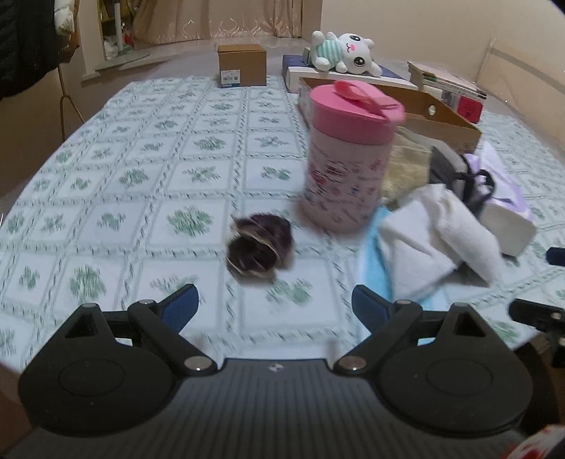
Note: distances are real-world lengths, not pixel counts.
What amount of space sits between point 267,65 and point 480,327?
954mm

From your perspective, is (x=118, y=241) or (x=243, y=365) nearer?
(x=243, y=365)

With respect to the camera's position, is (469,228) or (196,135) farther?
(196,135)

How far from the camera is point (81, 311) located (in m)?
0.074

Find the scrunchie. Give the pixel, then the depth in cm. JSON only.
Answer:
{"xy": [259, 250], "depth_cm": 22.1}

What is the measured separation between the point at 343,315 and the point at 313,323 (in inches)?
1.06

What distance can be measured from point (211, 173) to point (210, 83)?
1.465 ft

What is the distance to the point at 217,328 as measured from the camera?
0.650 ft

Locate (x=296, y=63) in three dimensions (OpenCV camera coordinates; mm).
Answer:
(59, -451, 640)

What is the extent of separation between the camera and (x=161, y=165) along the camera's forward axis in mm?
352

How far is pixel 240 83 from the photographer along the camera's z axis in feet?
2.037

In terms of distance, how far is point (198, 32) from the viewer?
166.7 centimetres

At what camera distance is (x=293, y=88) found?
59.2 centimetres

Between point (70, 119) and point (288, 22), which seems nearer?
point (70, 119)

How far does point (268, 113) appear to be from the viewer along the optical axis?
490mm

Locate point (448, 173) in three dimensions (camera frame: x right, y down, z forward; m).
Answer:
(0.201, -0.059, 0.254)

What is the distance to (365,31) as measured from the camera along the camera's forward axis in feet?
3.781

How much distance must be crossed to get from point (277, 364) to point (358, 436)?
2.9 cm
